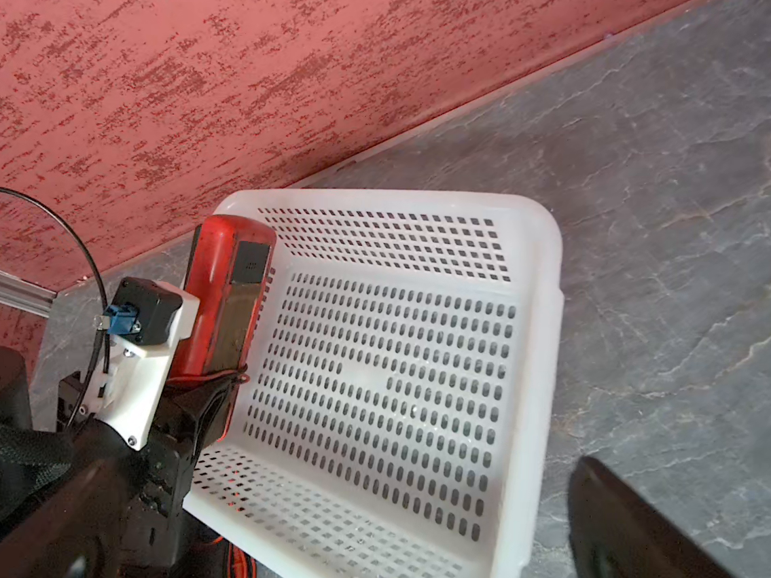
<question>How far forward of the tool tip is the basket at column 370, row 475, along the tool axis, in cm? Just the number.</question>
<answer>20.1</answer>
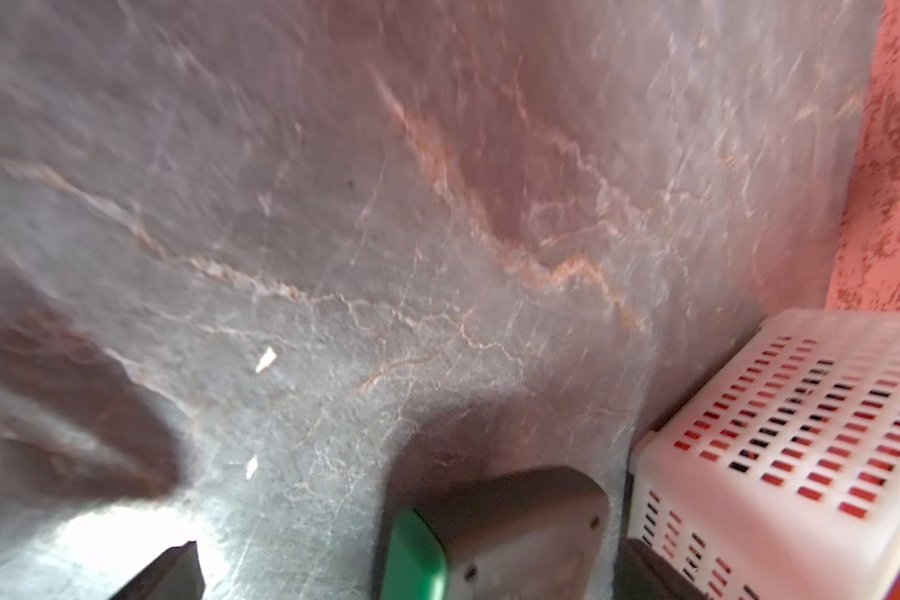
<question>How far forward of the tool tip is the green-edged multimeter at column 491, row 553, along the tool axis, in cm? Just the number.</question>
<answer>2.1</answer>
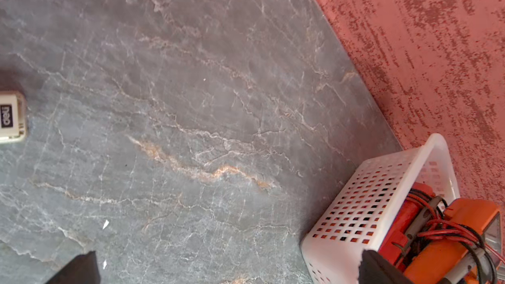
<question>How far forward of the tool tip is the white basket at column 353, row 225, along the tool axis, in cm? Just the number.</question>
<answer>15.5</answer>
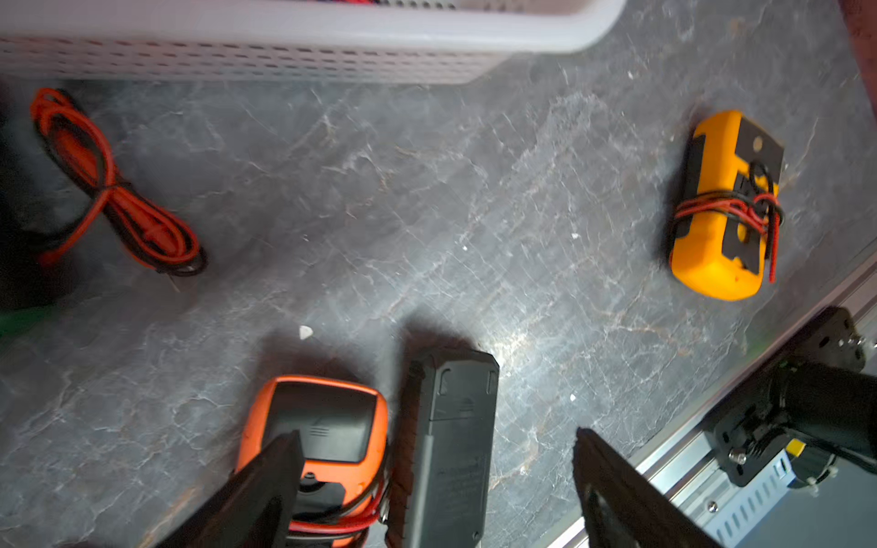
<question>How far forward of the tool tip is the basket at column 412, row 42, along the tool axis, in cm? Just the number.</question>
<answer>8.0</answer>
